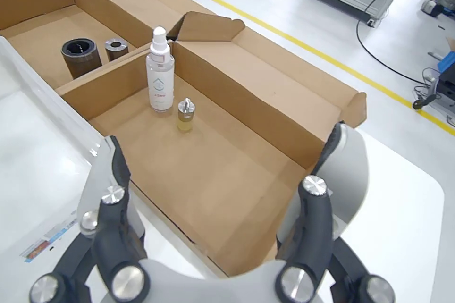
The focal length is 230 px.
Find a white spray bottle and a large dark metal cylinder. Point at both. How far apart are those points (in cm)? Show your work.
White spray bottle: pixel (159, 77), depth: about 32.8 cm
Large dark metal cylinder: pixel (78, 58), depth: about 33.5 cm
Gap in the image plane: about 13.0 cm
Depth gap = 33.5 - 32.8 = 0.7 cm
Distance = sqrt(gap in the image plane^2 + depth gap^2) = sqrt(13.0^2 + 0.7^2) = 13.0 cm
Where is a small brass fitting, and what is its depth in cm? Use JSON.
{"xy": [185, 117], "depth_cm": 34.3}
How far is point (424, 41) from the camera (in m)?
2.513
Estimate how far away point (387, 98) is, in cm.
163.8
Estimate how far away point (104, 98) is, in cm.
35.2
